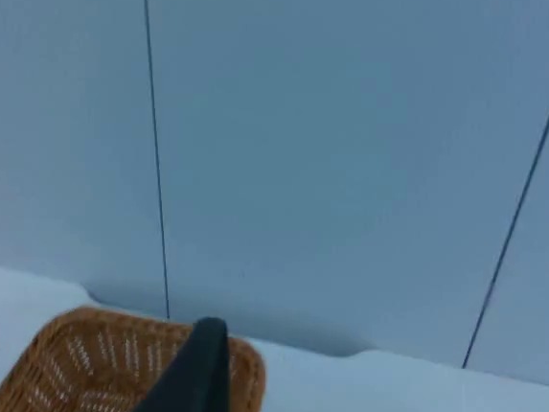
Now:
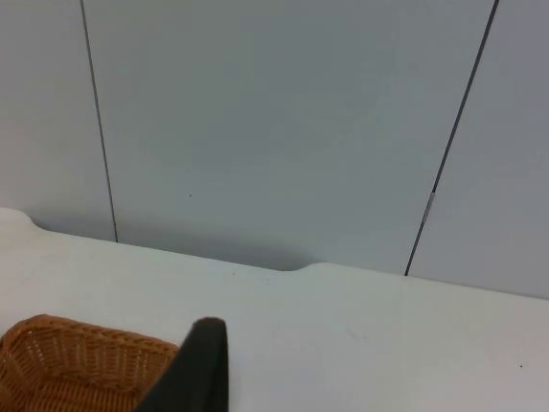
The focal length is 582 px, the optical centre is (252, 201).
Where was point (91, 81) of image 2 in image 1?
[155, 162]
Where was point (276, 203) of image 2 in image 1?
[329, 285]
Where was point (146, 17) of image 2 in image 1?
[211, 105]
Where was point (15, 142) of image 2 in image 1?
[79, 216]
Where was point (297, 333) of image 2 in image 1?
out of view
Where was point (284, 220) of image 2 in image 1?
[336, 303]
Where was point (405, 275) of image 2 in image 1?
[463, 367]
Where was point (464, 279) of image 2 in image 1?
[527, 374]
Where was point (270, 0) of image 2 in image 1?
[331, 91]
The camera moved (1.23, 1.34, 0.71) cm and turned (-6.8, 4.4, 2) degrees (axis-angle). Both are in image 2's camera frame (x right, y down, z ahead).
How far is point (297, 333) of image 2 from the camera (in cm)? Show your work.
In image 1: out of view, so can't triangulate
Depth by eye ≈ 69.9 cm
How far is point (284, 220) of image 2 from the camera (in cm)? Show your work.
In image 1: (336, 303)
Lens distortion: small
With the camera's turn undone = (336, 303) rotated by (6.8, -4.4, -2) degrees = (292, 230)
Shift in y = 230 − 220 = 10 px
Pixels from centre = 230 − 201 = 29 px
Depth = (focal length × move down − pixels from centre × move ahead) ÷ shift = (582 × 1.34 − 29 × 0.71) ÷ 10 = (779.88 − 20.59) ÷ 10 = 759.29 ÷ 10 = 75.9 cm
